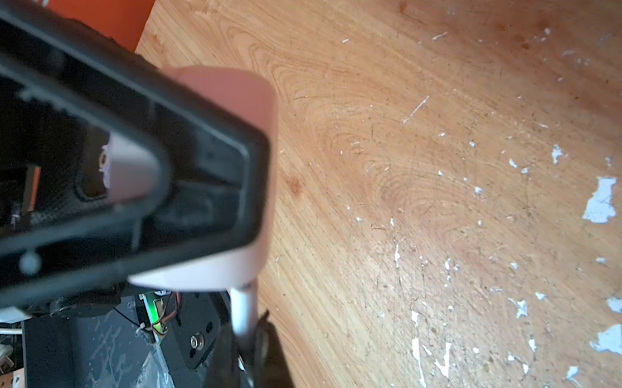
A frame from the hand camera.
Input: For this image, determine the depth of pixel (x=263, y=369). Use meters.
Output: 0.084 m
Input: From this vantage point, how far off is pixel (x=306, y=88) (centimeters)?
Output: 29.4 cm
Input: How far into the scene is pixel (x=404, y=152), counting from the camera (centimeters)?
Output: 24.6 cm
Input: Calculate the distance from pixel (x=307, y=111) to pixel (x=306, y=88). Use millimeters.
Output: 17 mm
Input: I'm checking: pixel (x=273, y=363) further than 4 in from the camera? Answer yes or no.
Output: No
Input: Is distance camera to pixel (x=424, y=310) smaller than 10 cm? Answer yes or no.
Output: No
